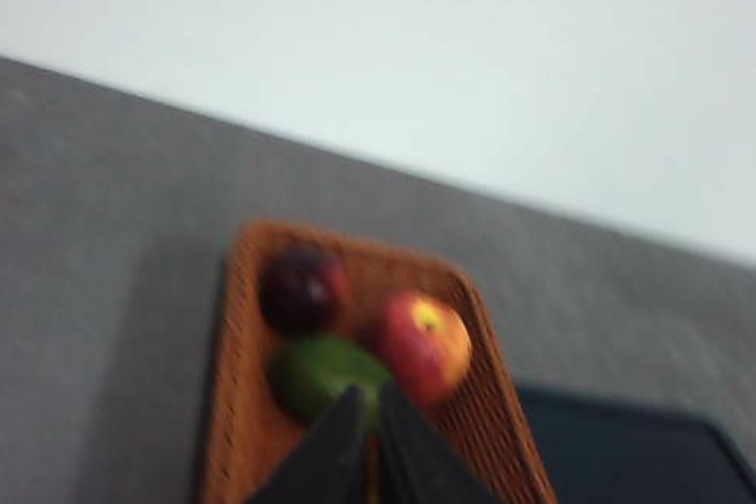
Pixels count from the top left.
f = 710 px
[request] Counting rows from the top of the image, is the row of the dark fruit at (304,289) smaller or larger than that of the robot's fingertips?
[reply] smaller
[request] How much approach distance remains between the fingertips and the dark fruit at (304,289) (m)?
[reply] 0.339 m
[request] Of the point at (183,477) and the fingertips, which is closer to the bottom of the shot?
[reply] the point at (183,477)
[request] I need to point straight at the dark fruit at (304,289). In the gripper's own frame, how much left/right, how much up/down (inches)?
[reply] left by 1.9 in / down by 5.4 in
